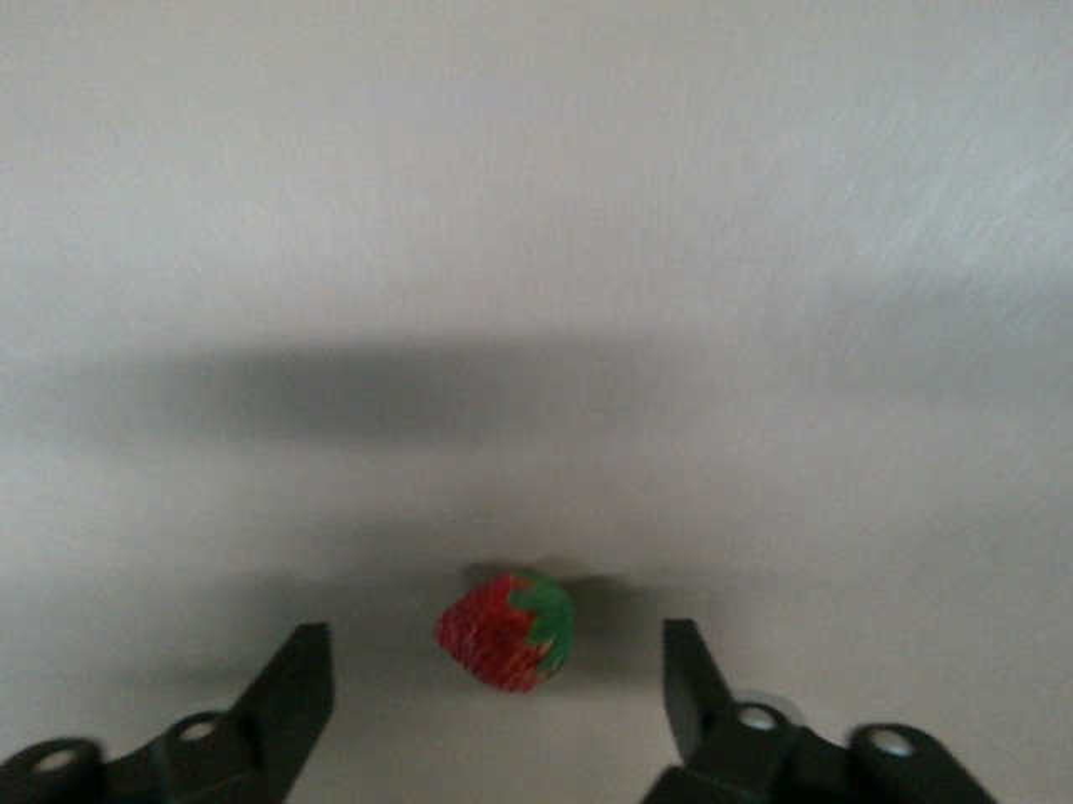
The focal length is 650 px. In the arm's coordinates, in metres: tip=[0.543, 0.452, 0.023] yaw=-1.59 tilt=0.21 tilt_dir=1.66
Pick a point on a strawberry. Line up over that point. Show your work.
Strawberry: pixel (508, 632)
Where the gripper would land: (501, 634)
Gap right in the picture ≈ 0.001 m
Gap up in the picture ≈ 0.000 m
Picture right, in the arm's axes = (cos(yaw), sin(yaw)) = (cos(-1.59), sin(-1.59)) = (-0.019, -1.000)
Picture up, in the arm's axes = (-sin(yaw), cos(yaw)) = (1.000, -0.019)
Move = gap right × picture right + gap up × picture up = 0.001 × (-0.019, -1.000) + 0.000 × (1.000, -0.019) = (0.000, -0.001) m
Goal = tip + move = (0.543, 0.452) + (0.000, -0.001) = (0.543, 0.451) m
Length of the move = √(0.000² + (-0.001)²) = 0.001 m
Already lined up (within 0.02 m)? 0.001 < 0.02, so yes
